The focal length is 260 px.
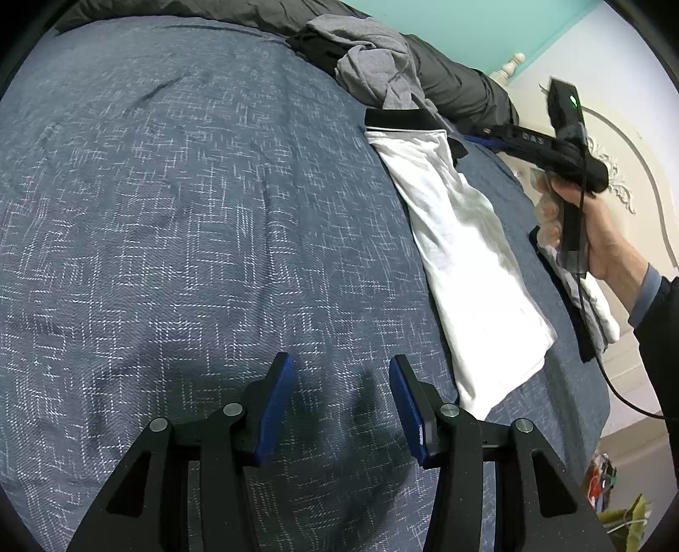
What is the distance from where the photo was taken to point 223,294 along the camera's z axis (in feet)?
0.413

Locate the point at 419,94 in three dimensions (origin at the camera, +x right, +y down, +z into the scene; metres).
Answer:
(0.222, -0.571, 0.579)

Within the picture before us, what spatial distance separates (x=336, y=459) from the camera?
0.402ft

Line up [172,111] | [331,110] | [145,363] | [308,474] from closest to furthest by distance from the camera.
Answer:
1. [145,363]
2. [308,474]
3. [172,111]
4. [331,110]

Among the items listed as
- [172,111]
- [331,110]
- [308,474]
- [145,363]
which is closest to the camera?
[145,363]

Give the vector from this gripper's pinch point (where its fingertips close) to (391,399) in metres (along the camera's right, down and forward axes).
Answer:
(0.032, 0.034, 0.028)

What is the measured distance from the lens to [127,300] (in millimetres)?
92

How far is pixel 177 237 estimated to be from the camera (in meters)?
0.122

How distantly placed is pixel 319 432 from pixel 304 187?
0.171m

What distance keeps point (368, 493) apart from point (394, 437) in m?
0.040

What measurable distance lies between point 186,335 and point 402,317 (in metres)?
0.144

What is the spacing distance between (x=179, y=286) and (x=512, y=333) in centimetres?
29.5

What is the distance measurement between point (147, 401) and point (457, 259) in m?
0.250

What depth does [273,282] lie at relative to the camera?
14.5 centimetres

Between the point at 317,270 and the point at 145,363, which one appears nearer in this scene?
the point at 145,363

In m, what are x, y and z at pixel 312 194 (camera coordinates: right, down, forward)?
(-0.023, -0.077, 0.195)

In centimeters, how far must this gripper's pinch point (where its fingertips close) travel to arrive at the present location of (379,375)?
4.3

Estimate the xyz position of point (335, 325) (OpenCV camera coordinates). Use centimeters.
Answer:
(-0.5, 2.0, 15.8)

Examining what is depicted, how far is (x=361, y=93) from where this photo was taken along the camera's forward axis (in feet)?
1.283

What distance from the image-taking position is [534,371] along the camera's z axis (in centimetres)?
24.9

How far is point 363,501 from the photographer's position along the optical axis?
0.378 ft

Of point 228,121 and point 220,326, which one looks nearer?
point 220,326

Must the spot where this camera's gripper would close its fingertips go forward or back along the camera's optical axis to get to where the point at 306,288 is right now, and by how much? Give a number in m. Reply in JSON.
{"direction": "forward", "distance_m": 0.025}

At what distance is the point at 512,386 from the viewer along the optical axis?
218mm

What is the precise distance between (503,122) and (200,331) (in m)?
1.162

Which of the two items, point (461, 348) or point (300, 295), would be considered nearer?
point (300, 295)

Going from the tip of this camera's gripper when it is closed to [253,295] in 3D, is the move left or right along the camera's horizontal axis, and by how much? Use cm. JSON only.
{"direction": "left", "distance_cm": 4.7}
